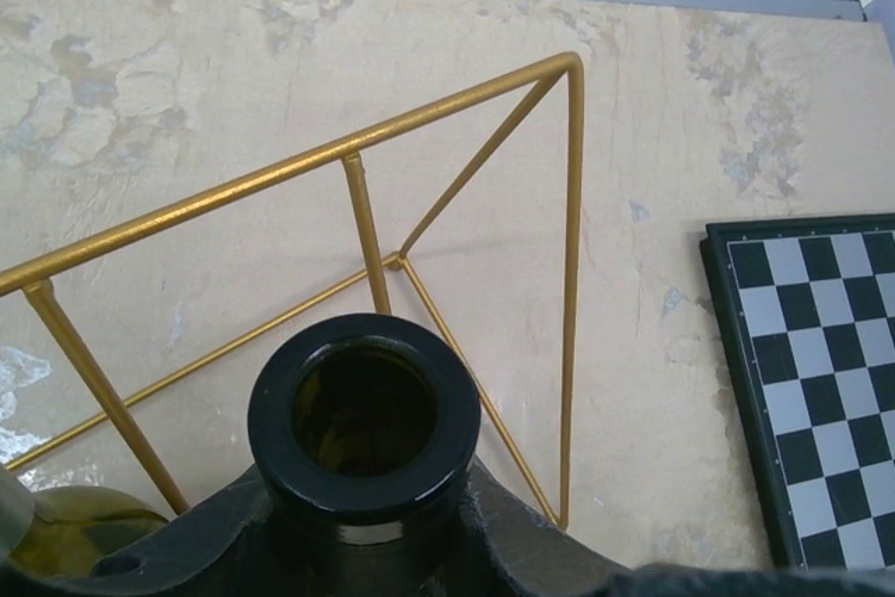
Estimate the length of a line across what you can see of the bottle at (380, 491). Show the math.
Actual size ≈ 3.1 cm
Edges: (267, 489), (462, 494)
Apparent size = √((462 - 267)² + (494 - 489)²) = 195 px
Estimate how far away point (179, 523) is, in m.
0.089
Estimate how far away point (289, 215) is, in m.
0.370
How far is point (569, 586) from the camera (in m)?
0.061
